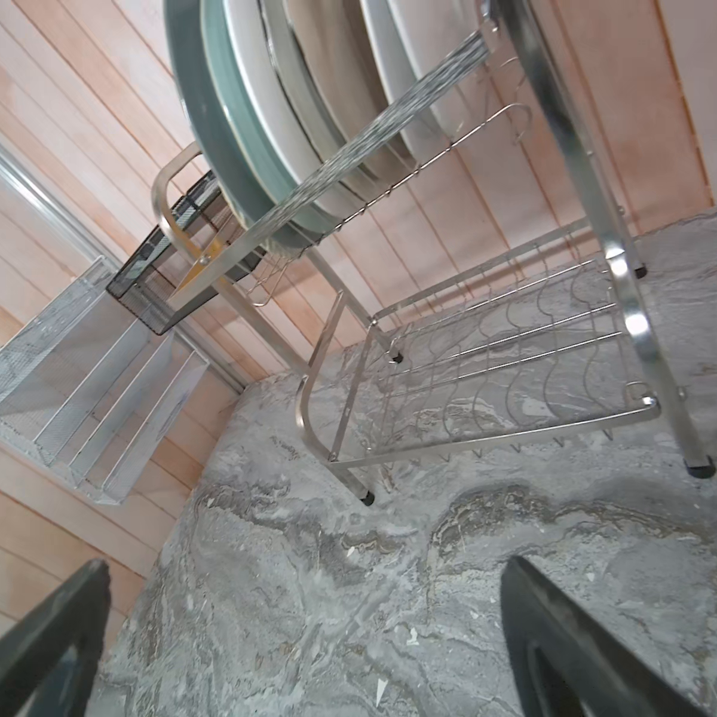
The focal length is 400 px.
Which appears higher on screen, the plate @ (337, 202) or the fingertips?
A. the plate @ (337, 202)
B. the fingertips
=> A
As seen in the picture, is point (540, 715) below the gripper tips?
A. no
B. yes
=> B
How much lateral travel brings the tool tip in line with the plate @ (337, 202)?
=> Right 0.019 m.
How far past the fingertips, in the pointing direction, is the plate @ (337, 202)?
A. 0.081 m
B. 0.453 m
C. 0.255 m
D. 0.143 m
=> C
